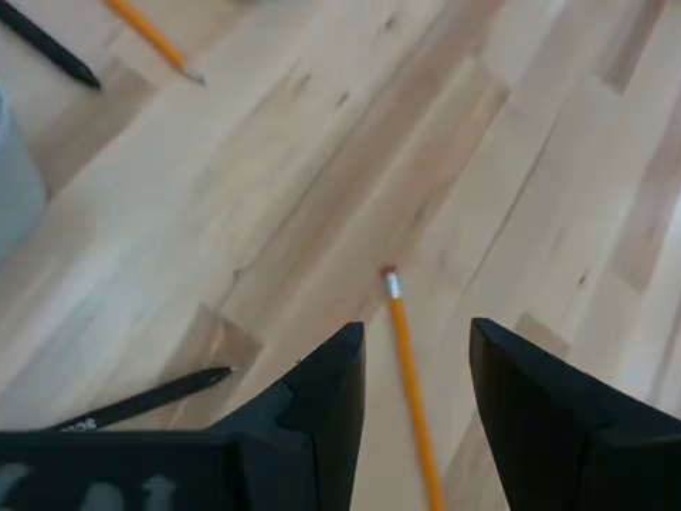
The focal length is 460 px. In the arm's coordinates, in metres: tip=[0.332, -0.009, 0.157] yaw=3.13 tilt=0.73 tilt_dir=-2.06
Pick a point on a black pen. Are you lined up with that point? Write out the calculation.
Black pen: at (20, 27)
Spot straight below the gripper: (282, 370)
Offset right in the picture ≈ -0.149 m
Offset up in the picture ≈ 0.170 m
Picture right, in the arm's axes = (cos(yaw), sin(yaw)) = (cos(3.13), sin(3.13)) = (-1.000, 0.012)
Picture up, in the arm's axes = (-sin(yaw), cos(yaw)) = (-0.012, -1.000)
Move = offset right × picture right + offset up × picture up = -0.149 × (-1.000, 0.012) + 0.170 × (-0.012, -1.000) = (0.147, -0.172) m
New position = tip + move = (0.332, -0.009) + (0.147, -0.172) = (0.479, -0.181) m
Length of the move = √(0.147² + (-0.172)²) = 0.226 m
Lined up (within 0.02 m)? 0.226 ≥ 0.02, so no
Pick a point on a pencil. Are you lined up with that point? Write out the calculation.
Pencil: at (395, 303)
Spot straight below the gripper: (282, 370)
Offset right in the picture ≈ 0.065 m
Offset up in the picture ≈ 0.042 m
Picture right, in the arm's axes = (cos(yaw), sin(yaw)) = (cos(3.13), sin(3.13)) = (-1.000, 0.012)
Picture up, in the arm's axes = (-sin(yaw), cos(yaw)) = (-0.012, -1.000)
Move = offset right × picture right + offset up × picture up = 0.065 × (-1.000, 0.012) + 0.042 × (-0.012, -1.000) = (-0.066, -0.041) m
New position = tip + move = (0.332, -0.009) + (-0.066, -0.041) = (0.266, -0.050) m
Length of the move = √((-0.066)² + (-0.041)²) = 0.078 m
Lined up (within 0.02 m)? 0.078 ≥ 0.02, so no
